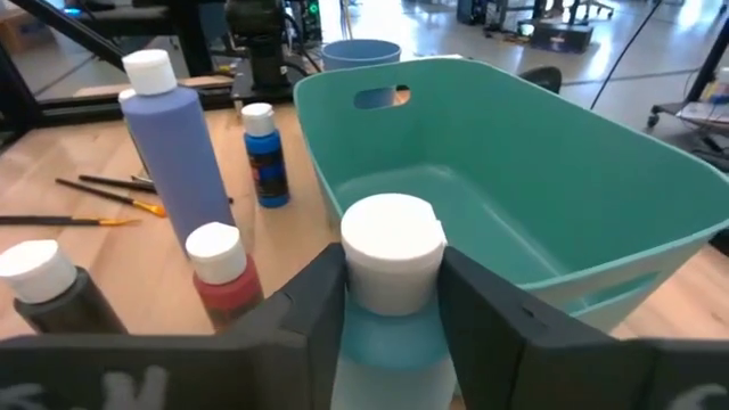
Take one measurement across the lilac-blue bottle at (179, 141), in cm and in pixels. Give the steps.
Real span: about 4.5 cm
Endpoints: (144, 156), (207, 131)
Span in pixels = sqrt((207 - 144)^2 + (156 - 131)^2) = 68 px
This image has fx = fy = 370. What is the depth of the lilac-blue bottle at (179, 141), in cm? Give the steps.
Distance from the camera = focal length * real span / span in pixels = 370 * 4.5 / 68 = 24.5 cm
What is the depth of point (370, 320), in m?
0.098
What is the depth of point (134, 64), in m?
0.227
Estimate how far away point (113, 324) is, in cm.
22.1
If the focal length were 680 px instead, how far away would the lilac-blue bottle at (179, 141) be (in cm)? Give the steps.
Distance from the camera = focal length * real span / span in pixels = 680 * 4.5 / 68 = 45.0 cm
